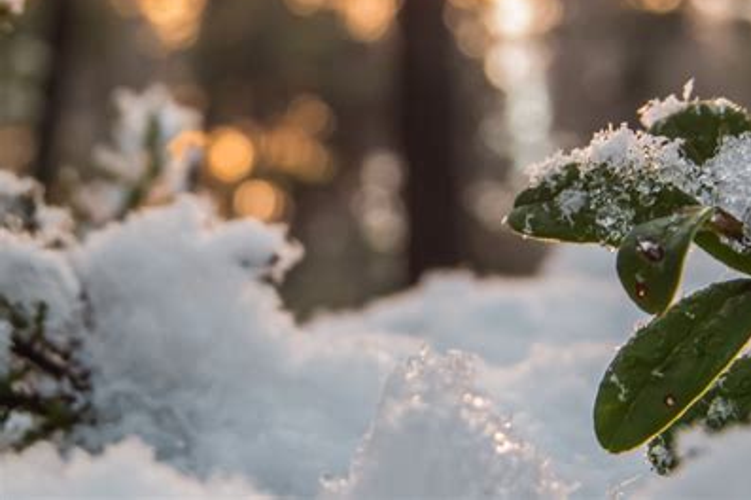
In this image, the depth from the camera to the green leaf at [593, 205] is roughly 17.1 cm.
